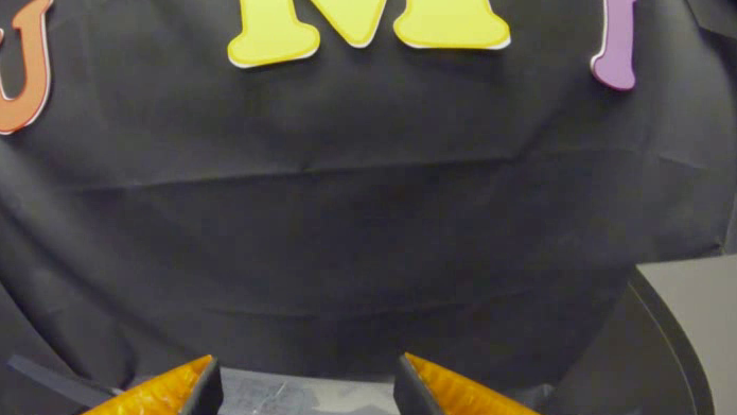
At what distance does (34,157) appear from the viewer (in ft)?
1.138

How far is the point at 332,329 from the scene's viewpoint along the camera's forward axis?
48.9cm

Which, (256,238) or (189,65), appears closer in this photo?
(189,65)

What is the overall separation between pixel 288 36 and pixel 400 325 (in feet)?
1.519

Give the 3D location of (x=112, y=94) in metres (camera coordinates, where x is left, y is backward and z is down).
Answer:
(0.311, -0.319, -0.174)

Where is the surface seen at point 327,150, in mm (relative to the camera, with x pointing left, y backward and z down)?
(44, -371, -73)

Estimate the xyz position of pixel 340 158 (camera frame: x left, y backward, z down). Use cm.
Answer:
(3.0, -37.7, -6.2)

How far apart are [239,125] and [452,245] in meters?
0.314

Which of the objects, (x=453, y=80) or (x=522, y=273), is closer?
(x=453, y=80)

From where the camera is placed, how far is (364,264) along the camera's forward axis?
448 millimetres

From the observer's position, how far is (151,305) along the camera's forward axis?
0.486 metres

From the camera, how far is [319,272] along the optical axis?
1.476 ft

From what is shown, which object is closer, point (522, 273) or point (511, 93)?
point (511, 93)

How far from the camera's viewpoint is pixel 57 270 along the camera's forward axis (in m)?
0.464

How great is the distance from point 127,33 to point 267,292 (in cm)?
45.2

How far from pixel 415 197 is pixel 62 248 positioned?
2.055ft

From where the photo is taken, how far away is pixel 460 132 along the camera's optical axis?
36.8 cm

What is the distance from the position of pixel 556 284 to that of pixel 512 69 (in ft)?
1.252

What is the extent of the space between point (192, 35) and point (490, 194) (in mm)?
408

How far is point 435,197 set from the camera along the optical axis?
40.8 cm

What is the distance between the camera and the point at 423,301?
475 millimetres
